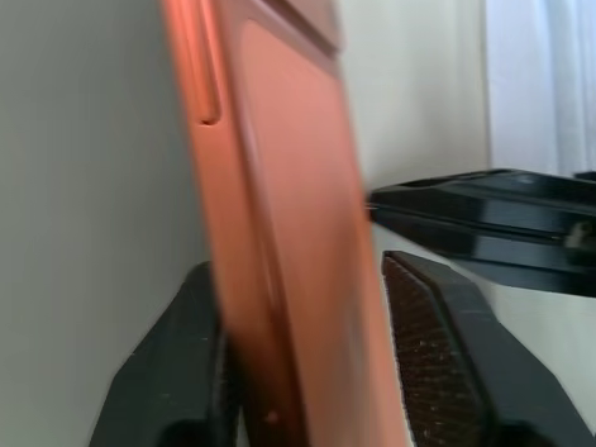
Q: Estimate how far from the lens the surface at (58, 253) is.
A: approximately 90 mm
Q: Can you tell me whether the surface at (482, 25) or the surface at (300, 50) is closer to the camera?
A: the surface at (300, 50)
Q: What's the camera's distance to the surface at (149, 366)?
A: approximately 61 mm
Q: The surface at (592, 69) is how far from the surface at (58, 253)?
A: approximately 340 mm
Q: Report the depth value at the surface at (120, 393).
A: approximately 59 mm
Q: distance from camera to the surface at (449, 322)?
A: approximately 70 mm
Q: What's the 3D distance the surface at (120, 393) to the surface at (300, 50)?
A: approximately 72 mm
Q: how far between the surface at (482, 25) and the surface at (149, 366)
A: approximately 223 mm
